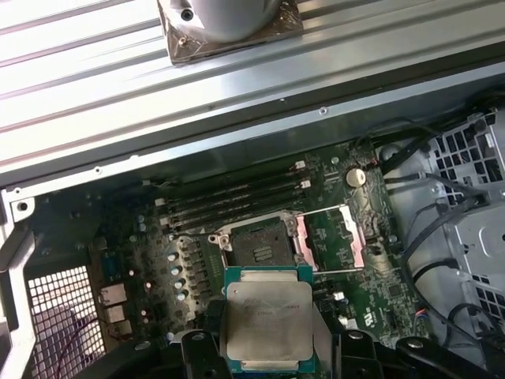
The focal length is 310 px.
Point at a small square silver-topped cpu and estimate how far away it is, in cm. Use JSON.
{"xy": [269, 313], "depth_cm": 15.7}
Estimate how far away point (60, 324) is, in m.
0.238
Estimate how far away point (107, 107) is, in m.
0.364
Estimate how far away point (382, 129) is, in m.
0.325
